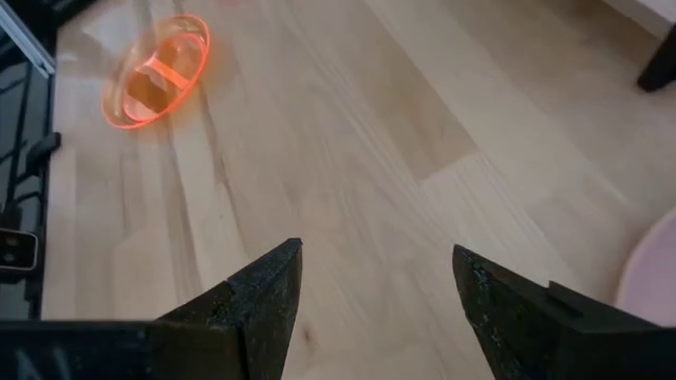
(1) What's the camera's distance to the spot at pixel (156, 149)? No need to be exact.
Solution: 35 centimetres
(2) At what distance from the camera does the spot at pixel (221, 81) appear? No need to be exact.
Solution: 36 centimetres
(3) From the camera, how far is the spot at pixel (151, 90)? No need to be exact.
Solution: 40 centimetres
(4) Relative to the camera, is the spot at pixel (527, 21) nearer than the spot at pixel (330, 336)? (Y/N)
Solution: N
